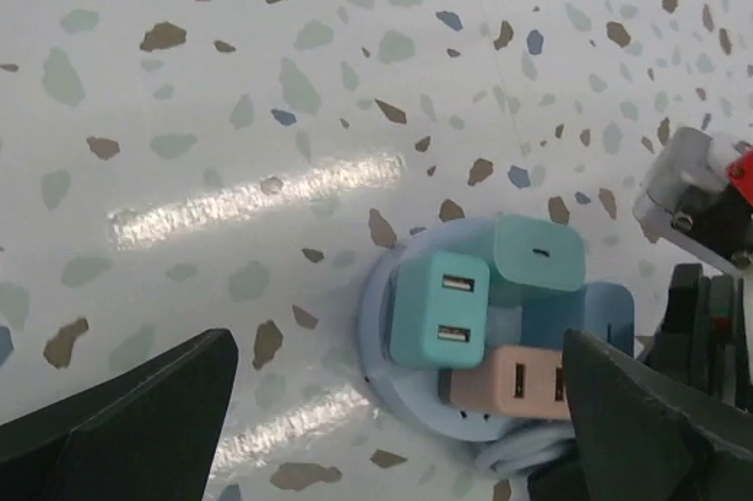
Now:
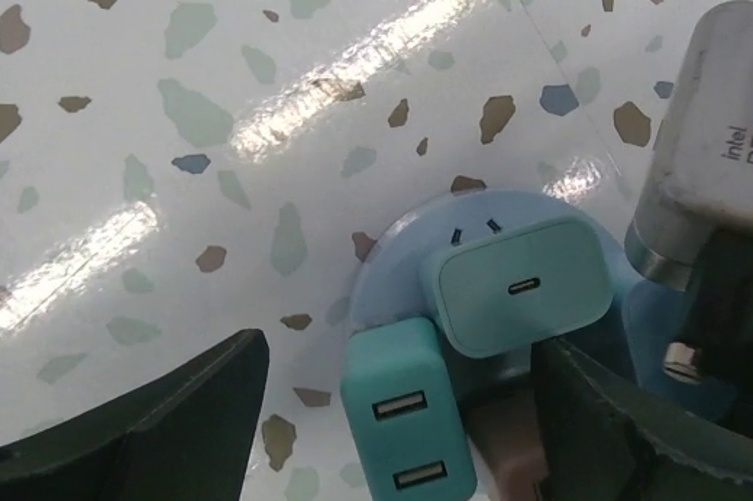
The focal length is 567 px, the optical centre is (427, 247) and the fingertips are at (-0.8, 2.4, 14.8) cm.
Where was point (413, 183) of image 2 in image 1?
[419, 191]
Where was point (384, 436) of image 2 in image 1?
[442, 298]
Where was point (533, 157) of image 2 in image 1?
[496, 207]
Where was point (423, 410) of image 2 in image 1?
[469, 293]
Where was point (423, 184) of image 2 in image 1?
[425, 195]
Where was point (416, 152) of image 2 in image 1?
[426, 172]
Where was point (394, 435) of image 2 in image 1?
[448, 300]
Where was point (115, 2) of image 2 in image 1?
[275, 2]
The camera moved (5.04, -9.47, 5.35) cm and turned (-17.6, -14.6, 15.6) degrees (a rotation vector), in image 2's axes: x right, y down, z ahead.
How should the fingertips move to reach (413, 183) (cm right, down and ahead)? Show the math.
Same point in image 1: (419, 191)
Lens distortion: small
Corrected for the turn = (419, 191) rotated by (17.6, 14.6, -15.6) degrees = (529, -16)
Shift in y = -16 - 183 = -199 px
Pixels from centre = -16 - 247 = -263 px
Depth = (focal length · move down - pixels from centre · move ahead) / shift = (567 · (-9.47) - (-263) · 5.35) / (-199) = (-5369.49 - (-1407.05)) / (-199) = -3962.44 / (-199) = 19.9 cm
Right of the camera = (x - centre x) · depth / focal length = (413 - 427) · 19.9 / 567 = -0.5 cm
Down from the camera = (y - centre y) · depth / focal length = (183 - 247) · 19.9 / 567 = -2.2 cm
Offset = (right, down, depth) - fingertips = (-0.5, -2.2, 19.9) - (-0.8, 2.4, 14.8) = (0.3, -4.6, 5.1) cm
If I closed now, would that point be between the fingertips? no
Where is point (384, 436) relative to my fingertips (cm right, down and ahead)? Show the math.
Same point in image 1: (442, 298)
Lens distortion: small
Corrected for the turn = (442, 298) rotated by (17.6, 14.6, -15.6) degrees = (582, 94)
Shift in y = 94 - 436 = -342 px
Pixels from centre = 94 - 247 = -153 px
Depth = (focal length · move down - pixels from centre · move ahead) / shift = (567 · (-9.47) - (-153) · 5.35) / (-342) = (-5369.49 - (-818.55)) / (-342) = -4550.94 / (-342) = 13.3 cm
Right of the camera = (x - centre x) · depth / focal length = (384 - 427) · 13.3 / 567 = -1.0 cm
Down from the camera = (y - centre y) · depth / focal length = (436 - 247) · 13.3 / 567 = 4.4 cm
Offset = (right, down, depth) - fingertips = (-1.0, 4.4, 13.3) - (-0.8, 2.4, 14.8) = (-0.2, 2.0, -1.5) cm
If I closed now, would that point be between the fingertips? maybe
